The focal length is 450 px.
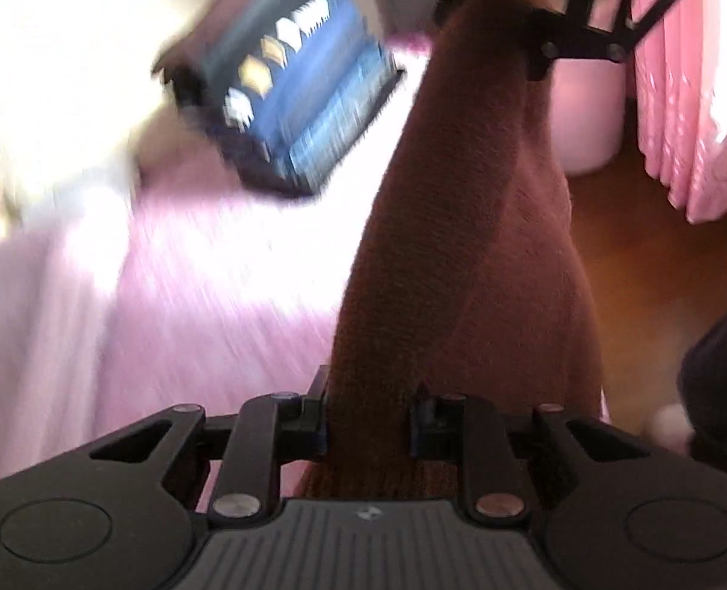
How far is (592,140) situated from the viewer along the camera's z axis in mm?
1037

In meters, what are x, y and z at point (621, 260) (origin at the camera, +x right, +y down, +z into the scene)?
(0.649, -0.083, 0.995)

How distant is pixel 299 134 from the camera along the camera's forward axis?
0.755 meters

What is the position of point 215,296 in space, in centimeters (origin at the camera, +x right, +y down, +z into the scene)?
(-27.3, 0.5, 79.7)

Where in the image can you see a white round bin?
(588, 106)

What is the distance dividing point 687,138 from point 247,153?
0.989 m

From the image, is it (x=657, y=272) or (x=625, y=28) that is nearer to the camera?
(x=625, y=28)

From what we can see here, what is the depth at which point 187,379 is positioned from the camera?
726 mm

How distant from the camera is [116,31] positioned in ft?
3.419

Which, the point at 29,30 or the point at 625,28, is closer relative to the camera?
the point at 625,28

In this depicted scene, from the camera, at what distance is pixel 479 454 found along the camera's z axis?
0.254 ft

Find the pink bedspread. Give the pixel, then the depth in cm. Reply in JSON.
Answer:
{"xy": [185, 305], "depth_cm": 83.1}

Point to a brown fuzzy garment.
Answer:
(455,220)

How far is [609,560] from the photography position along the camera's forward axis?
46mm

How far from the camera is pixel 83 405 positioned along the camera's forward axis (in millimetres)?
796

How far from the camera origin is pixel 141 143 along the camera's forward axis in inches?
46.67

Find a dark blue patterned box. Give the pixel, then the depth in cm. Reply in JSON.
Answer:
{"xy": [288, 83], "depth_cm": 69.4}

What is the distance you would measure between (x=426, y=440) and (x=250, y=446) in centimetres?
4.1

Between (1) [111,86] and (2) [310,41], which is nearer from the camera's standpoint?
(2) [310,41]

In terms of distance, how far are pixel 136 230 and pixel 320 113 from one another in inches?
26.73

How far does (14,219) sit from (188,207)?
105.2cm
